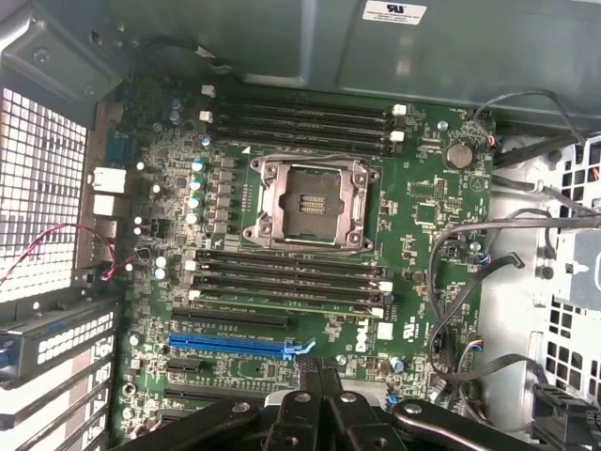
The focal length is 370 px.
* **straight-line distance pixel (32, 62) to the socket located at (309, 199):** 7.5 inches.
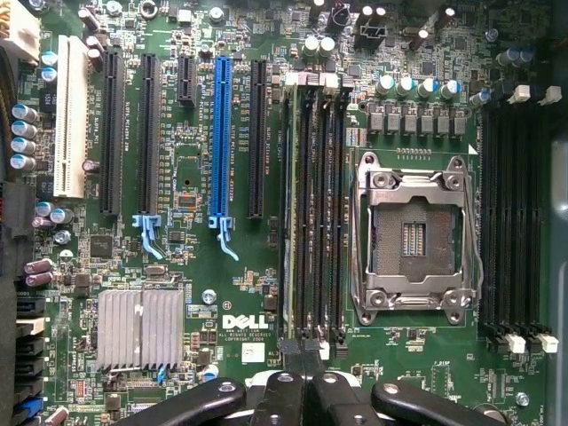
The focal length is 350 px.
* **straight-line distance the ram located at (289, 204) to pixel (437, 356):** 5.2 inches.
